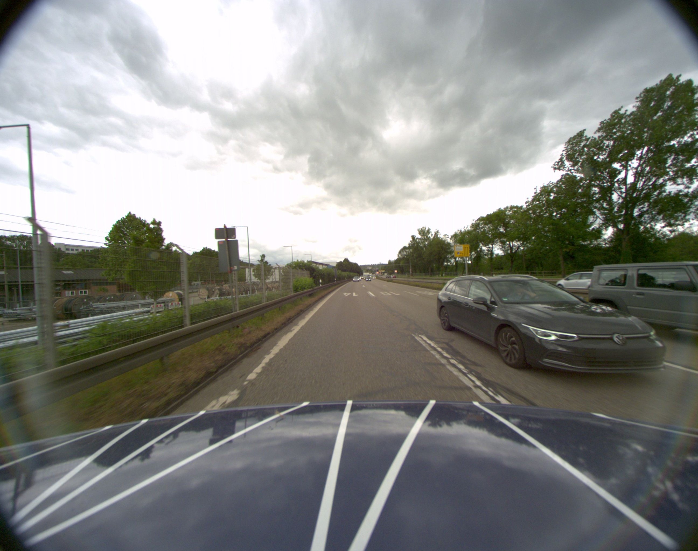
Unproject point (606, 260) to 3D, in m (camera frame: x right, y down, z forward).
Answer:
(35.70, -2.49, 34.21)

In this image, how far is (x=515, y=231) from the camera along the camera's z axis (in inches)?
1614

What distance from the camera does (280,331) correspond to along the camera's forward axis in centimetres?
723

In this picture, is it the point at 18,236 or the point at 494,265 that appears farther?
the point at 494,265

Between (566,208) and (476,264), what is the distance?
32871 mm

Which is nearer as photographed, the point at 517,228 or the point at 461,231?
the point at 517,228

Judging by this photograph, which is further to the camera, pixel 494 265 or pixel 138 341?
pixel 494 265

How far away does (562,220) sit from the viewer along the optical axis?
27.5 m

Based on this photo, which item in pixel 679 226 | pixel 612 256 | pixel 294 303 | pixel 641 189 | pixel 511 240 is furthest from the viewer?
pixel 511 240

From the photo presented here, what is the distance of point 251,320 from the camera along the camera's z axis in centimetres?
656

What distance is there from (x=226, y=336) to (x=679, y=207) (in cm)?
4007

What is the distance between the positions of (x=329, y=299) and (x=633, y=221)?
33.8 meters

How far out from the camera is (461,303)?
5.66 meters

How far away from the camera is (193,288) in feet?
19.6

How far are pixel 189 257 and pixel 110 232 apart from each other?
61.8m

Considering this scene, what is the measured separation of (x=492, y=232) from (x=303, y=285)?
43406mm

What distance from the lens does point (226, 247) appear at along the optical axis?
687 cm

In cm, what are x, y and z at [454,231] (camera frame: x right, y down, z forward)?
(3054, -1361, 7164)

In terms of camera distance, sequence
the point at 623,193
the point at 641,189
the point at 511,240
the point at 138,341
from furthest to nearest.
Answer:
the point at 511,240, the point at 641,189, the point at 623,193, the point at 138,341

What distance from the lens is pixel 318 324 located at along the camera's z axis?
342 inches

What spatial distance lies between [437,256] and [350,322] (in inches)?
2465

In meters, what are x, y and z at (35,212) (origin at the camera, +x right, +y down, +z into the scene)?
(-12.95, -2.70, 10.09)

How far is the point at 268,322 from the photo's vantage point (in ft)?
25.6
